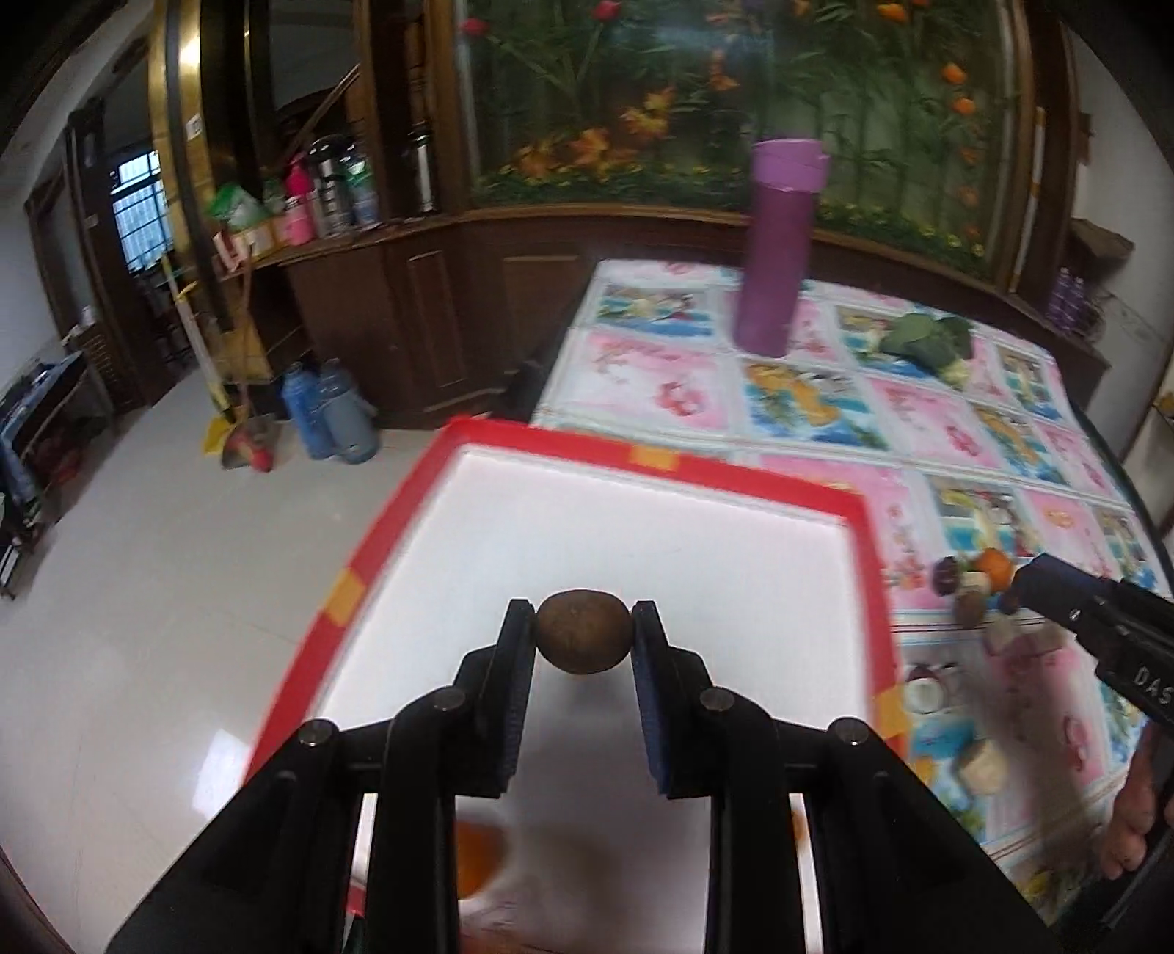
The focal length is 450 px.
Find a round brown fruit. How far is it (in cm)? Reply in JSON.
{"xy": [584, 641], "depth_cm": 10.9}
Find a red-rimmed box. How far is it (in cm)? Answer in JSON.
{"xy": [866, 558], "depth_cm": 21.7}
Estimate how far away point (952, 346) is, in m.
0.37
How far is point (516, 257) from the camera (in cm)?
121.6
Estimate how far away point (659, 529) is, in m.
0.25
